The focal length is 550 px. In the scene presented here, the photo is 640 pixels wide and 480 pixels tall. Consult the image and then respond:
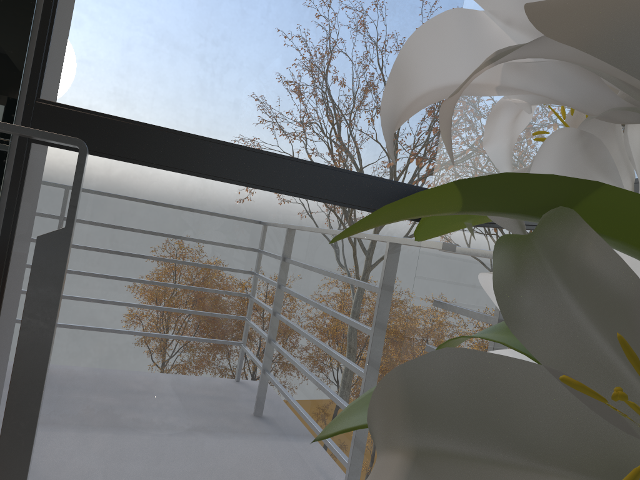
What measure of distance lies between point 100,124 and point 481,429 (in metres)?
1.17

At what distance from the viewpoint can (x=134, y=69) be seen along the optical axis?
344 cm

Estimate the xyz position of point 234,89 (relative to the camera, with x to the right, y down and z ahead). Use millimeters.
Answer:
(-591, -1008, 3842)

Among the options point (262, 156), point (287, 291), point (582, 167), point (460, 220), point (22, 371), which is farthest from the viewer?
point (287, 291)

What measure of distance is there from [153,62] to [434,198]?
3.71m

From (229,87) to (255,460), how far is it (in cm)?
427

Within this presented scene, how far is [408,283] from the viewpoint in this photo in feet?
13.7

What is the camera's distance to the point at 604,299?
19 cm

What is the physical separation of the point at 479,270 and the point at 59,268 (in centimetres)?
317

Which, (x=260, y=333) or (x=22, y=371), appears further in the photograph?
(x=260, y=333)

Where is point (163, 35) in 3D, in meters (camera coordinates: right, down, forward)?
(-1.01, -1.28, 3.57)

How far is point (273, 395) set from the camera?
6832 mm

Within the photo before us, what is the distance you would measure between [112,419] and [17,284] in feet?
5.53

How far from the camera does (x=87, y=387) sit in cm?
624

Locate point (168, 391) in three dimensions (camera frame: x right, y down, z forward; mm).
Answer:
(-1852, 1919, 6771)

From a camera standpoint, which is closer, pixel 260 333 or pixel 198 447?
pixel 198 447

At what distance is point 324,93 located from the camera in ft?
70.8

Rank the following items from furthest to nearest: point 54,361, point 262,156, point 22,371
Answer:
point 54,361, point 262,156, point 22,371

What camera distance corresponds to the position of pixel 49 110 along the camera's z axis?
1160mm

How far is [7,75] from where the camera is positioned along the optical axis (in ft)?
3.65

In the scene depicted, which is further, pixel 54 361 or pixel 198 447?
pixel 198 447

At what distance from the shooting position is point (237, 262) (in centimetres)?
377

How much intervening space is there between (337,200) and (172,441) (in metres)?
5.46
